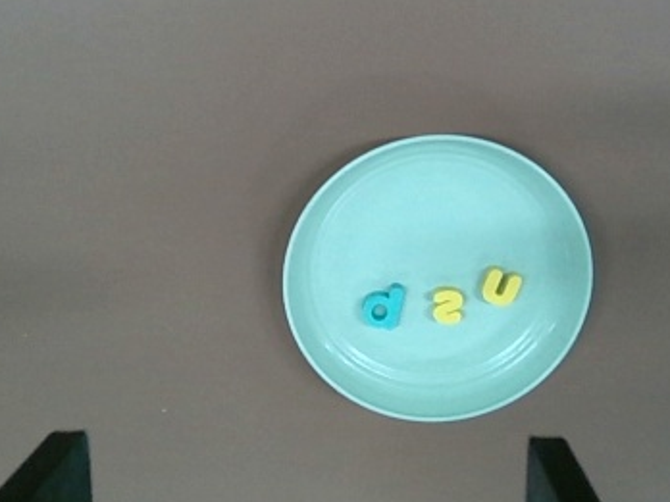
Question: Which of the point at (x=416, y=352) and the point at (x=43, y=456) is at the front, depth-wise?
Answer: the point at (x=43, y=456)

Question: does the point at (x=72, y=18) sit further than 0.26 metres away from the lens
Yes or no?
Answer: yes

Question: Depth to the point at (x=360, y=356), please.
Answer: approximately 0.513 metres

Question: how far between the point at (x=653, y=214) and the point at (x=2, y=35)
Answer: approximately 0.429 metres

Question: From the camera, how far is the point at (x=520, y=245)?
Answer: approximately 0.488 metres

Question: depth of the point at (x=2, y=35)
Answer: approximately 0.453 metres

Question: Does the gap between the lens and the point at (x=653, y=214) exceed 0.3 metres? Yes or no?
Answer: yes

